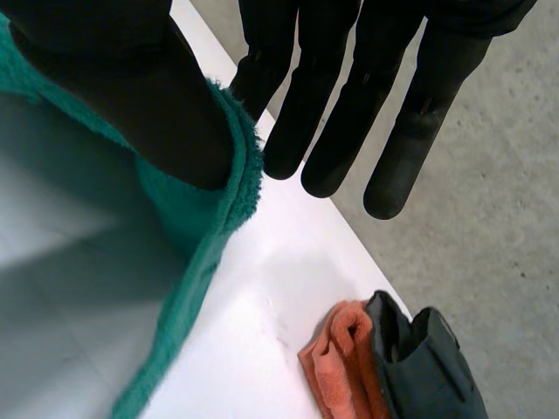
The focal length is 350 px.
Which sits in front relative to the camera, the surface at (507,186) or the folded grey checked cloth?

I can't spot any folded grey checked cloth.

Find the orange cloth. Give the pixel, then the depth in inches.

(336,362), 12.4in

